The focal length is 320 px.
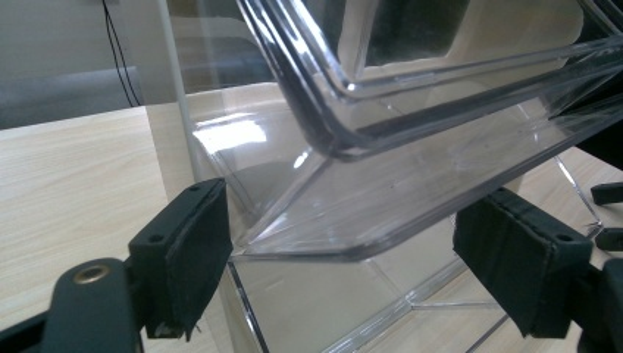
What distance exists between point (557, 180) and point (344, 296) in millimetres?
355

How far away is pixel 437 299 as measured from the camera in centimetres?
25.4

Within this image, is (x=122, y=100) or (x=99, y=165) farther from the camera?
(x=122, y=100)

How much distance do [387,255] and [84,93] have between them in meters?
1.506

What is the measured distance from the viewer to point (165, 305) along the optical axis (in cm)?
6.6

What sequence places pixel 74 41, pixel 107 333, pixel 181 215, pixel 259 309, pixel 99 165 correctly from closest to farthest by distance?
1. pixel 107 333
2. pixel 181 215
3. pixel 259 309
4. pixel 99 165
5. pixel 74 41

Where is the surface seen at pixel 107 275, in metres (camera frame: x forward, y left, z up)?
(0.060, 0.039, -0.019)

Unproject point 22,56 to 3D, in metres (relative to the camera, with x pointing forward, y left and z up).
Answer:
(1.160, 1.057, 0.439)

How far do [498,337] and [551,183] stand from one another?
0.270 m

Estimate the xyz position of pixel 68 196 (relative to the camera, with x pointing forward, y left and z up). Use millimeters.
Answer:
(284, 219, -18)

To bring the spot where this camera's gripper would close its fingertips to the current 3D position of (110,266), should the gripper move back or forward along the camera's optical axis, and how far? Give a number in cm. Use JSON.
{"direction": "back", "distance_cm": 5.0}

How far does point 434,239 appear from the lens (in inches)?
11.81

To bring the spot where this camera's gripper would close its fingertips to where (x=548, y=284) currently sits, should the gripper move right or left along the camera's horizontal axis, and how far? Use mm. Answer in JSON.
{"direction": "right", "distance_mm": 41}

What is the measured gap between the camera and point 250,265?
25.6 centimetres

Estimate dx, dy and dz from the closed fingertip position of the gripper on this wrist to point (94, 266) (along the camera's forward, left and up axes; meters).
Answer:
(-0.051, 0.053, -0.010)

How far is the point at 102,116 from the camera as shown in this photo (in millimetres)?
376

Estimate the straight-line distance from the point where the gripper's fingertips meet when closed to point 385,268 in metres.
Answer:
0.179

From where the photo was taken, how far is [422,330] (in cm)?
23.5

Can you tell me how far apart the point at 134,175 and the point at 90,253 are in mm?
90

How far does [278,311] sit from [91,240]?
6.34 inches

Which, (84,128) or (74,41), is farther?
(74,41)

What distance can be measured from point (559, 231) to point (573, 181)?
0.457 metres

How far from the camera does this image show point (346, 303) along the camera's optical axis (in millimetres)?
242

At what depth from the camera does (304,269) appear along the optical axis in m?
0.258

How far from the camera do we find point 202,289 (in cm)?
7.9

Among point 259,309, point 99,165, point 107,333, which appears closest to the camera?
point 107,333

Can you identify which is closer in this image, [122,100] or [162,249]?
[162,249]
